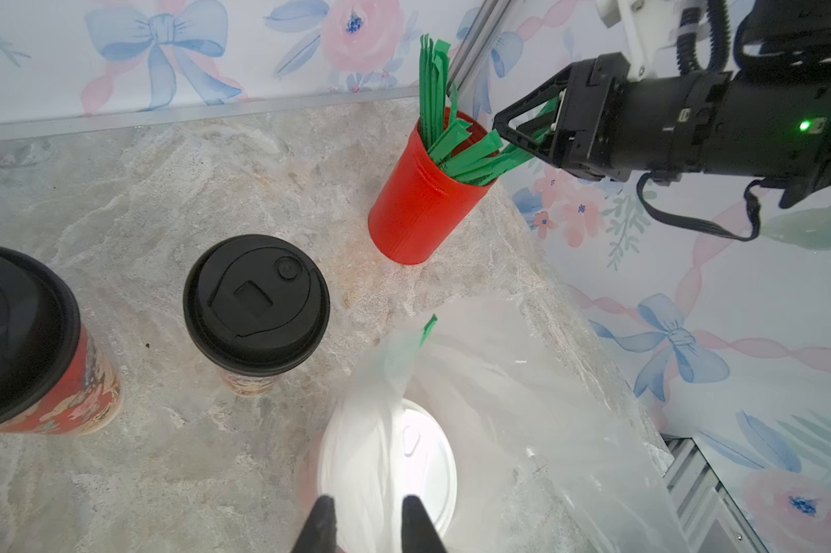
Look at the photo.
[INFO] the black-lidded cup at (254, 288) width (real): 8.3 cm
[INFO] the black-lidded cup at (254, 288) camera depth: 21.2 cm
